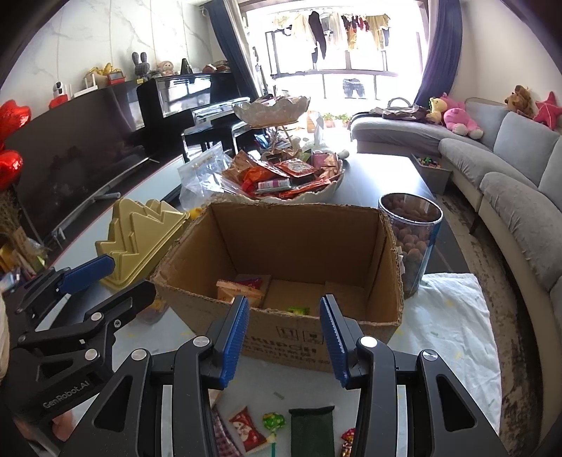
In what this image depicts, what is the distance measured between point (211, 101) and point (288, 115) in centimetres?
210.5

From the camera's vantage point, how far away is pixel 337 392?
0.210 meters

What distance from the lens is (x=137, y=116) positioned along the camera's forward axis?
126.9 centimetres

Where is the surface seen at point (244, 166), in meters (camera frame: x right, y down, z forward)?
(-0.095, -0.182, 0.496)

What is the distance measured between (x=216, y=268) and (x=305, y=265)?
132 mm

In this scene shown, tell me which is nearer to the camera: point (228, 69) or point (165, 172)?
point (165, 172)

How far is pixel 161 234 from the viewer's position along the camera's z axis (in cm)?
32.7

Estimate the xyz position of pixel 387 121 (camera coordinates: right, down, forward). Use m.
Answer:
(0.847, -0.988, 1.420)

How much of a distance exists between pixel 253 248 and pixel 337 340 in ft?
0.822

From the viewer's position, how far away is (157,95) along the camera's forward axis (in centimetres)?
115.6

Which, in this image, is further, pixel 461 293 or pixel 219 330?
pixel 461 293

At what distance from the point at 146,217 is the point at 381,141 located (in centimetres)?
169.7

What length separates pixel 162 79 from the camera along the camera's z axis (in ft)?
3.688

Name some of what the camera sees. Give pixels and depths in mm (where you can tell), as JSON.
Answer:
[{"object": "open cardboard box", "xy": [287, 337], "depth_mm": 172}, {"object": "small red packet", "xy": [246, 432]}, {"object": "gold ridged container", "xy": [141, 232], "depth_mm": 295}, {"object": "green candy", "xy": [274, 420], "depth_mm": 177}, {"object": "white cloth", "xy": [453, 317], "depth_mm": 246}, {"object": "dark green packet", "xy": [313, 432]}]

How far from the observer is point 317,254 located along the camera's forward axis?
0.296 metres

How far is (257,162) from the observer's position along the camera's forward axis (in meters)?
0.467

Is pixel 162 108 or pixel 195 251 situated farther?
pixel 162 108

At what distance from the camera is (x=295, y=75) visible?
3.081 m
